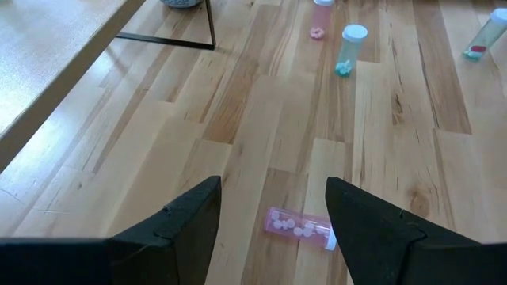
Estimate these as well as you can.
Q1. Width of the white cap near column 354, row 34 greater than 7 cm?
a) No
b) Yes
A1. a) No

